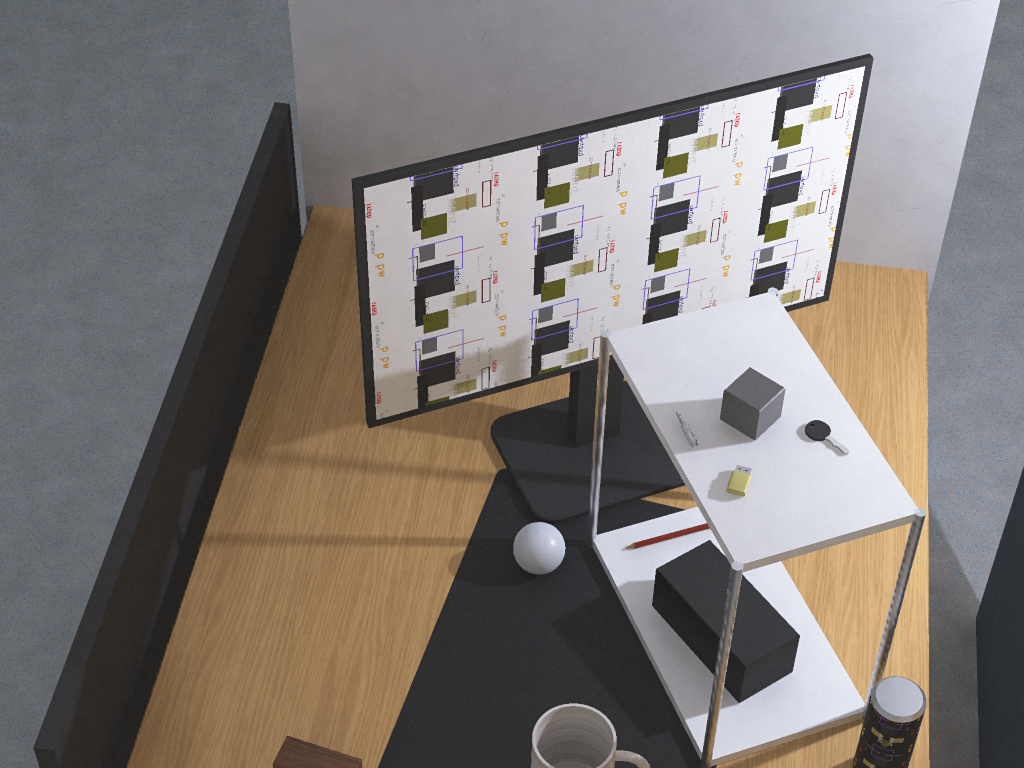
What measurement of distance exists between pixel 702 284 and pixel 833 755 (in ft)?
1.698

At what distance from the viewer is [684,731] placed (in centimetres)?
196.2

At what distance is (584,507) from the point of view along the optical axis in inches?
84.74

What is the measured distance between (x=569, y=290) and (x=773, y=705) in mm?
478

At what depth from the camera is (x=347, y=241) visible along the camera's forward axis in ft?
8.094

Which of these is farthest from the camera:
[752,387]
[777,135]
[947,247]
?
[947,247]

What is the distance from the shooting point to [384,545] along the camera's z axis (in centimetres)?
212.4

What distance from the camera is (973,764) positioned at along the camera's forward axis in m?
2.781

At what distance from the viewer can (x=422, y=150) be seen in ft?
7.947

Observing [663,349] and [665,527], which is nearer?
[663,349]

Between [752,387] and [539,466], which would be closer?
[752,387]

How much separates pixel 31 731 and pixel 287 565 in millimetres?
886

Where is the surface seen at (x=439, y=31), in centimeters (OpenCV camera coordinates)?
(-8.6, -42.0, 228.6)

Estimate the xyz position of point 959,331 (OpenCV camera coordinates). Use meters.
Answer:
(0.793, -0.093, 3.397)

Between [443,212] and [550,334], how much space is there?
0.241m

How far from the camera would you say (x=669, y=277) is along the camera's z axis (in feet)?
6.736

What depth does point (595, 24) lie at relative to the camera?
7.368 feet

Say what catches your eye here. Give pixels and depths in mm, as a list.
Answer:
- plug (739, 481): 1751 mm
- monitor (594, 258): 1988 mm
